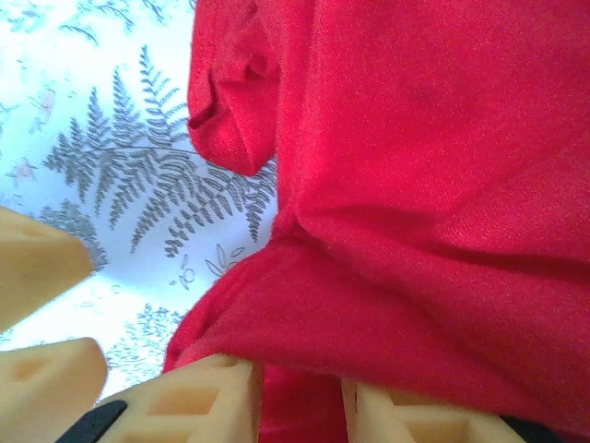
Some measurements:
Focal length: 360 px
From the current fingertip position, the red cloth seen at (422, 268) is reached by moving 2.6cm to the right, 3.0cm up and 0.4cm back.
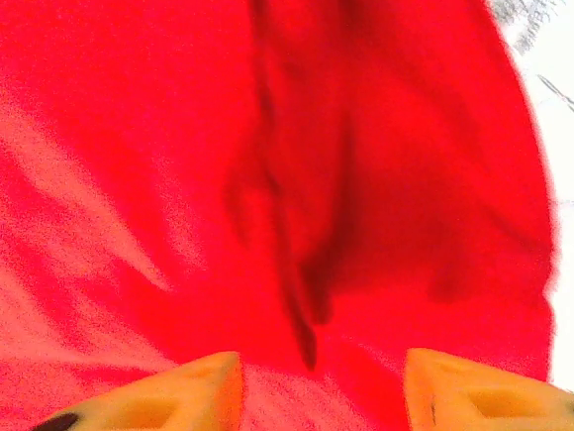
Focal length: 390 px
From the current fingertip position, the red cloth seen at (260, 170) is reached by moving 2.1cm to the left, 3.1cm up and 5.7cm forward.
